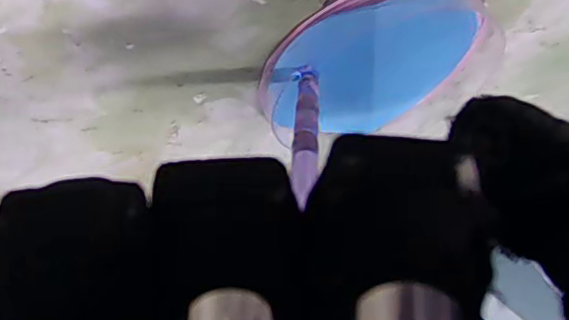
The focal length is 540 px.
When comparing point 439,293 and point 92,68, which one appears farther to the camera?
point 92,68

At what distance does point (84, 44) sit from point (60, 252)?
10.9cm

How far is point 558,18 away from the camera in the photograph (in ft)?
0.727

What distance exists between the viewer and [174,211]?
0.066 m

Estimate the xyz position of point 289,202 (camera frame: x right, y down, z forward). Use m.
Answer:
(0.000, 0.005, 0.070)

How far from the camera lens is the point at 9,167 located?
0.196 meters

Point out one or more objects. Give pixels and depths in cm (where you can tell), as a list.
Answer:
- glass rod (305, 126)
- blue filter paper (380, 58): 20.2 cm

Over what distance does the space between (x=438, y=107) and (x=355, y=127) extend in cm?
4.4

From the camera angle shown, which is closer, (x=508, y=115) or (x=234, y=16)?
(x=508, y=115)

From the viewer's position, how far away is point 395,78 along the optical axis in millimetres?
217

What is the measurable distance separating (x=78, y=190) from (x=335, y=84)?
0.504 ft

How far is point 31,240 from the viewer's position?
61 mm

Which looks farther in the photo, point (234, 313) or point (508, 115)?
point (508, 115)

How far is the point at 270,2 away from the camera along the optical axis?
0.163 meters

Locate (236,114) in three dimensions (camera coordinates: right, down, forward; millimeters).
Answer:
(-19, -18, 211)

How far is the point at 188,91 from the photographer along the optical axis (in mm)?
190

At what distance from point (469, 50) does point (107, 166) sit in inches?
5.86

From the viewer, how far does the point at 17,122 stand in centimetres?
17.5
